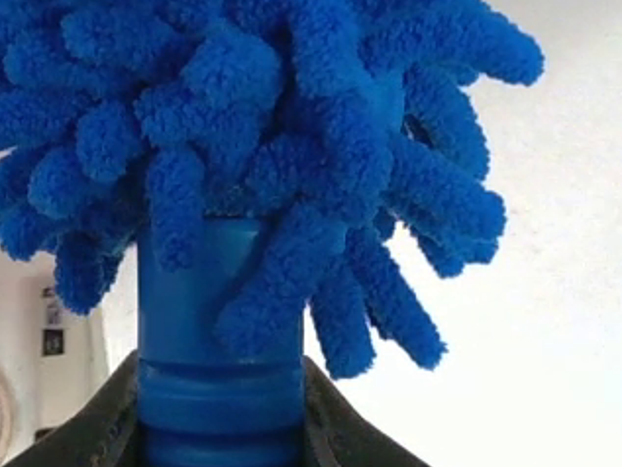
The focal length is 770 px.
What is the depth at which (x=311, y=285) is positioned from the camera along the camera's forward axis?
10.4 cm

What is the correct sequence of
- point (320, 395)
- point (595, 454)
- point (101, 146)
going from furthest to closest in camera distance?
1. point (595, 454)
2. point (320, 395)
3. point (101, 146)

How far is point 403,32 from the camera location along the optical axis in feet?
0.339

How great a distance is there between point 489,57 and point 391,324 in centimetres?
4.1

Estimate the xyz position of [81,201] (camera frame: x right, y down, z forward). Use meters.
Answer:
(-0.031, -0.004, 0.102)

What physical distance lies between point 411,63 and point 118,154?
4.1 centimetres

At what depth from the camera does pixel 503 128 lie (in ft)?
1.503

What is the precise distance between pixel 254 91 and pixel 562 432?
382 mm

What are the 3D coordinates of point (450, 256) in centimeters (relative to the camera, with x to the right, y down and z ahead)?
(2.1, 0.4, 12.2)

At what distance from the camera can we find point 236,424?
0.105 meters

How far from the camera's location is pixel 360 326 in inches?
4.50

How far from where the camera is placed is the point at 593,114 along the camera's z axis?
45.8 centimetres

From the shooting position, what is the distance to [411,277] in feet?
1.459

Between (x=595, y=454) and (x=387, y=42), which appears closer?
(x=387, y=42)

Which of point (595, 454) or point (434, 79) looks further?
point (595, 454)

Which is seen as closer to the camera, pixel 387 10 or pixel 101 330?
pixel 387 10

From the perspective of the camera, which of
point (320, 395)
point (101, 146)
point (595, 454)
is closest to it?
point (101, 146)

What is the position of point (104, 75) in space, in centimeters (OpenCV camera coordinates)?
(-2.6, -2.0, 9.8)

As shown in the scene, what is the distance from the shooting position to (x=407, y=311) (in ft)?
0.388

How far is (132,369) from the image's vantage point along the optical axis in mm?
128

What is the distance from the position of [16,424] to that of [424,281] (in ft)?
0.823

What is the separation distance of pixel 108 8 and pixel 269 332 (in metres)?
0.046
